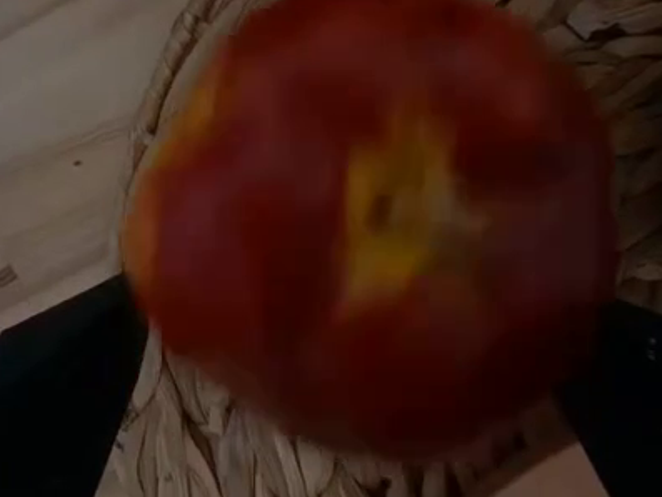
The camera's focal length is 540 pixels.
<question>how far r the fingers from the small red apple located at <379, 202>
Report lengths in inches. Answer in JSON.</question>
<answer>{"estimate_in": 1.9}</answer>
